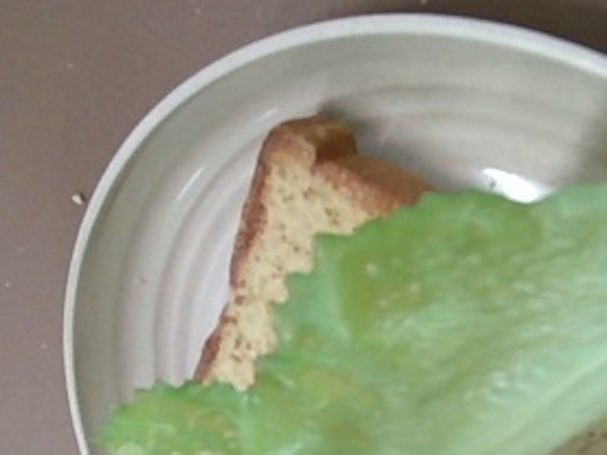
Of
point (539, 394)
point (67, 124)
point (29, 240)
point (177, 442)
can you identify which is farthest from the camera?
point (29, 240)

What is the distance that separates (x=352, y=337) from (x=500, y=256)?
27 millimetres

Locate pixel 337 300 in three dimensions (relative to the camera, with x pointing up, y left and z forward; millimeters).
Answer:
(-12, -5, 134)

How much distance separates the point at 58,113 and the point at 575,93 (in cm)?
14.8

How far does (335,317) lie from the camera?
0.134 metres

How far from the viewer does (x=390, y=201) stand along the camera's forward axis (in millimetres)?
163

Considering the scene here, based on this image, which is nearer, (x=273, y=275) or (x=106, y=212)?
(x=273, y=275)

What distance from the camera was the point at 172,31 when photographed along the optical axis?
0.210 meters

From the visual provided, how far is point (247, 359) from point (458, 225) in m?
0.071

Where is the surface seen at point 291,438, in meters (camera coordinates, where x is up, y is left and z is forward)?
(-0.033, 0.002, 0.130)

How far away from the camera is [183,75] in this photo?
0.693 feet

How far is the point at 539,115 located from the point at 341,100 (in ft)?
0.132

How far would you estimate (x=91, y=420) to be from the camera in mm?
228

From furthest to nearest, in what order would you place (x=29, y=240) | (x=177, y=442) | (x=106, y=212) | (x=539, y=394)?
(x=29, y=240)
(x=106, y=212)
(x=177, y=442)
(x=539, y=394)

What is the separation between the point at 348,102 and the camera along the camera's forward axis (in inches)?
6.79

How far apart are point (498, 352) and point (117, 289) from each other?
4.64 inches

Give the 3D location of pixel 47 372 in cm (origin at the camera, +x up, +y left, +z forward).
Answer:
(-4.8, 8.4, 27.5)

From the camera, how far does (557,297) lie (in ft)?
0.421

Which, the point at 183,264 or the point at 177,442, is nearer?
the point at 177,442

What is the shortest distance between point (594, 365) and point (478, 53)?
0.056 m

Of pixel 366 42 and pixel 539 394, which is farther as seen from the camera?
pixel 366 42

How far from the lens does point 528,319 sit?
12.9 cm

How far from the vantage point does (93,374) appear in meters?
0.225
